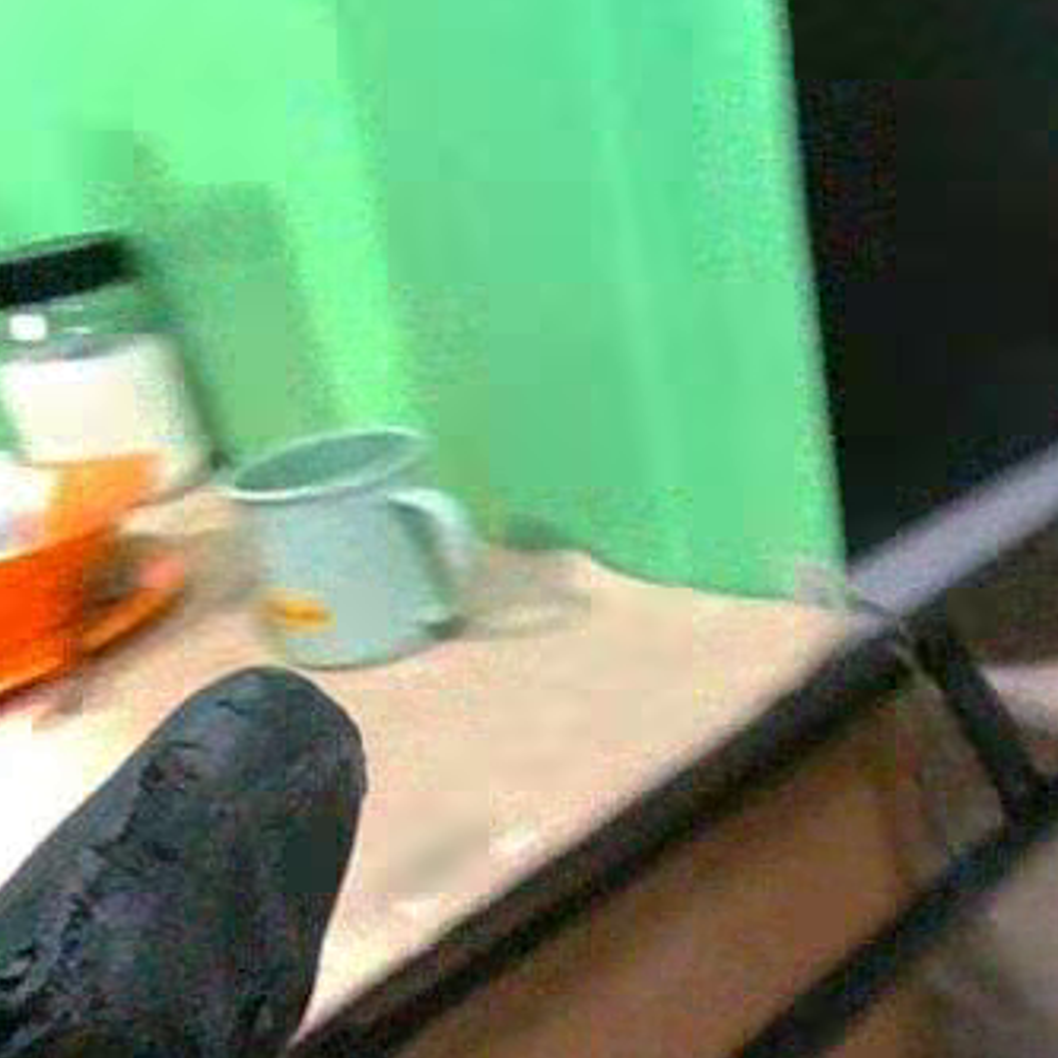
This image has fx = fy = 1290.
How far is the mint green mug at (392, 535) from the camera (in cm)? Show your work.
True span ≈ 8.4 cm
Endpoints: (263, 573), (464, 514)
Span in pixels = √((464 − 263)² + (573 − 514)²) = 209 px
Depth = focal length × true span ÷ span in pixels = 1290 × 8.4 ÷ 209 = 51.8 cm
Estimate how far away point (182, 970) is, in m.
0.071
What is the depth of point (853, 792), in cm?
80.4
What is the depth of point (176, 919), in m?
0.072
